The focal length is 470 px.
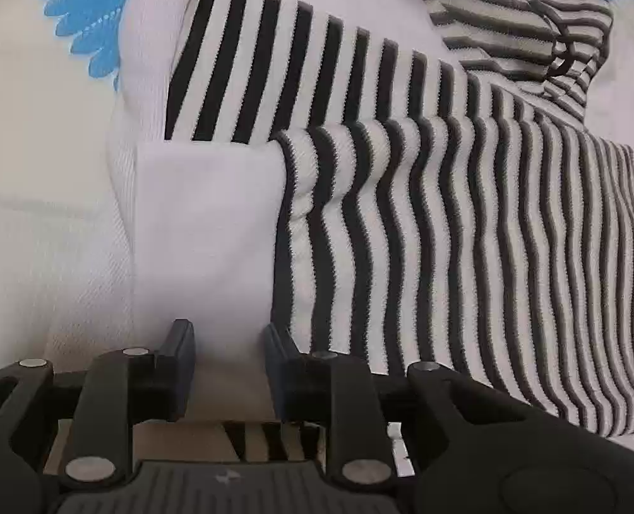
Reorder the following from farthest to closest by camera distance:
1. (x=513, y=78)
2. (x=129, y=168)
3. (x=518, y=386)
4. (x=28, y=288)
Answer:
(x=513, y=78), (x=518, y=386), (x=129, y=168), (x=28, y=288)

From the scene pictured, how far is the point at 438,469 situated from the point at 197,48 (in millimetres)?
184

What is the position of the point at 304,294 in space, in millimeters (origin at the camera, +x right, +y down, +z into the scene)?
(-4, 13, 169)

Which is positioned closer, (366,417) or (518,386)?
(366,417)

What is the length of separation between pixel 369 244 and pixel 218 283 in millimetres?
63

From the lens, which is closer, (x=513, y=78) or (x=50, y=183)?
(x=50, y=183)

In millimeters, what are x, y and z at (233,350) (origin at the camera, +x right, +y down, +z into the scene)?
(-27, 32, 154)

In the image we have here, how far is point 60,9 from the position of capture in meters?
0.167

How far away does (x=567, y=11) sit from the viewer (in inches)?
11.16

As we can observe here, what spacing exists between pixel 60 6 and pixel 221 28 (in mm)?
77

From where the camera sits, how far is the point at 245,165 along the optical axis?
0.549 ft

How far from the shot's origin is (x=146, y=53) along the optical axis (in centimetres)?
17.2

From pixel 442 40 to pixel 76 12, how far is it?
0.192 meters

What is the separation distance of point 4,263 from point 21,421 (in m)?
0.103

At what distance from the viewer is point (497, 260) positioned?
21.2cm

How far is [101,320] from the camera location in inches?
5.97

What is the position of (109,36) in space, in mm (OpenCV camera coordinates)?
(-87, -96, 173)

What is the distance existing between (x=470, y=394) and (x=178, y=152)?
4.93 inches

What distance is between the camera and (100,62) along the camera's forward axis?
6.66 inches

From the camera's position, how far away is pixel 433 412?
82mm

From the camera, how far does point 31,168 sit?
15.2cm

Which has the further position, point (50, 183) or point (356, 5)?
point (356, 5)

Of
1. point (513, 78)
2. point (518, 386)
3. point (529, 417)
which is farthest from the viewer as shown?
point (513, 78)
